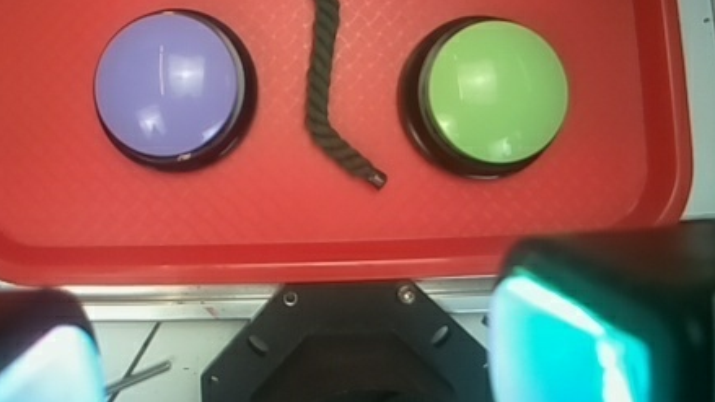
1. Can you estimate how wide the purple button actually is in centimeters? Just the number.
8.1
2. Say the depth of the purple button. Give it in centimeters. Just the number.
26.5
